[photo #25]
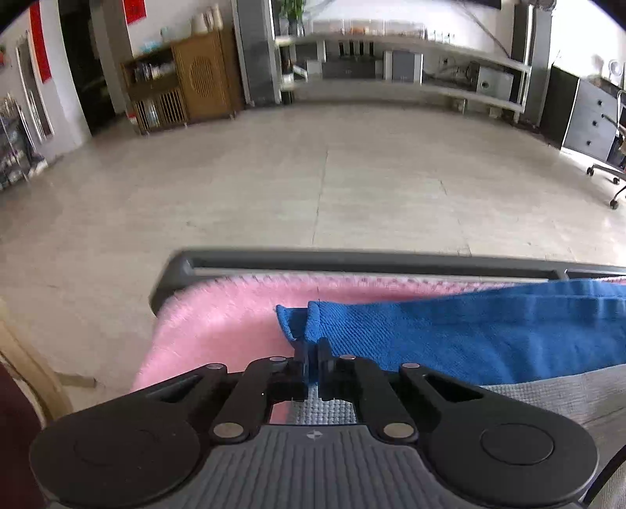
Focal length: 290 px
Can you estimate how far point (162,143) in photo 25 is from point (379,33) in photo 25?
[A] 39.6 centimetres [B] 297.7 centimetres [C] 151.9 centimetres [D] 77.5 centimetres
[C] 151.9 centimetres

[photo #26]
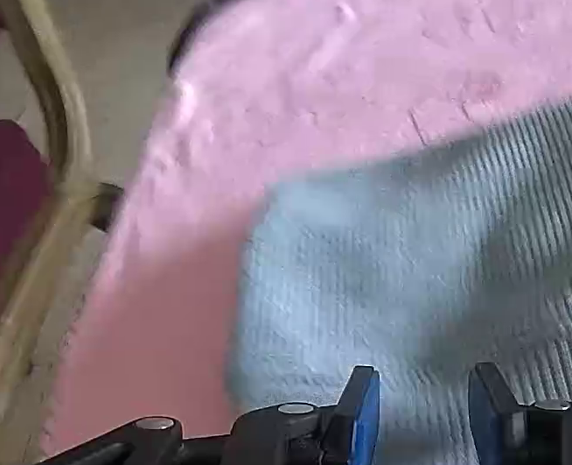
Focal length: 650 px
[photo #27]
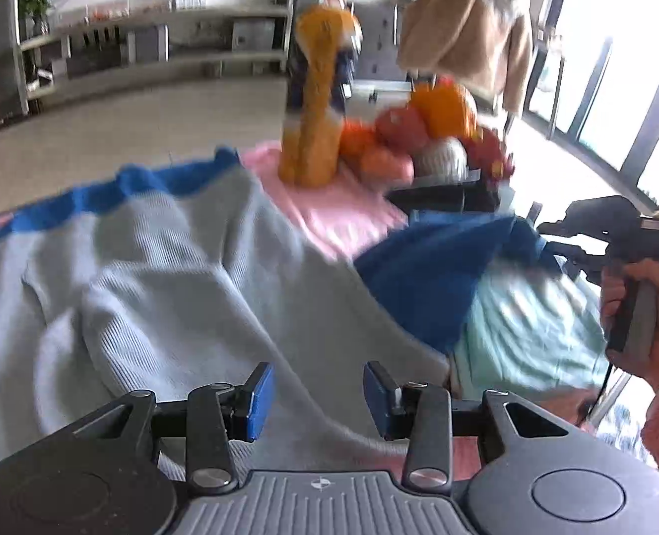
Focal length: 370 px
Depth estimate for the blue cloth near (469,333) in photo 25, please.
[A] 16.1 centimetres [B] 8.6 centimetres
[A] 16.1 centimetres

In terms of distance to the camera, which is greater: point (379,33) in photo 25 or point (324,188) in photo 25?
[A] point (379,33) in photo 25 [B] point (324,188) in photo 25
[A] point (379,33) in photo 25

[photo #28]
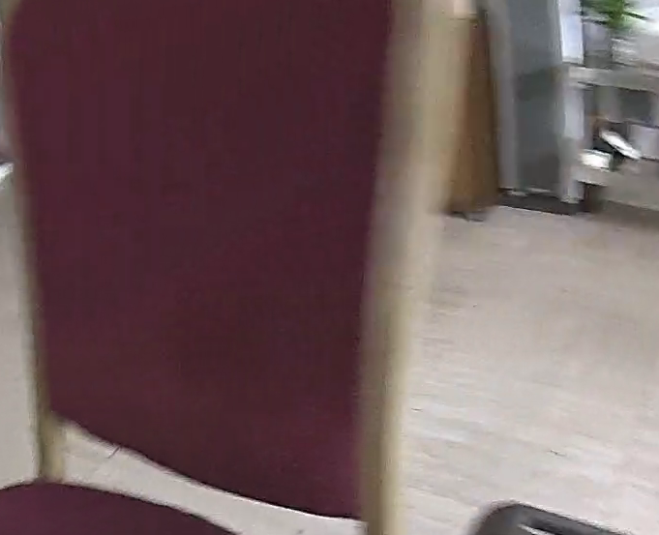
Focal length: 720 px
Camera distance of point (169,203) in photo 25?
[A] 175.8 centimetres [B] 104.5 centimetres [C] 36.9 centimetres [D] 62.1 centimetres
[B] 104.5 centimetres

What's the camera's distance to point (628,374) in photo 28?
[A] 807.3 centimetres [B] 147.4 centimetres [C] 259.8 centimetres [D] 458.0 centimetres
[B] 147.4 centimetres

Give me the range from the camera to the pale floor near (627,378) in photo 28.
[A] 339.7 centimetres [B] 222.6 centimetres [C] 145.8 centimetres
[C] 145.8 centimetres

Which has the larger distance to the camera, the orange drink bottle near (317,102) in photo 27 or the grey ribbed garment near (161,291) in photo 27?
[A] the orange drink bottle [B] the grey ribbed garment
[A] the orange drink bottle

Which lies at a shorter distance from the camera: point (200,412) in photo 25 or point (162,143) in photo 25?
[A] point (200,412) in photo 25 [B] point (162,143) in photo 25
[A] point (200,412) in photo 25

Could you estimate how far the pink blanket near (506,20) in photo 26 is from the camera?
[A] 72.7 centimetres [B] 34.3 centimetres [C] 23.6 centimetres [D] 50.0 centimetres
[B] 34.3 centimetres

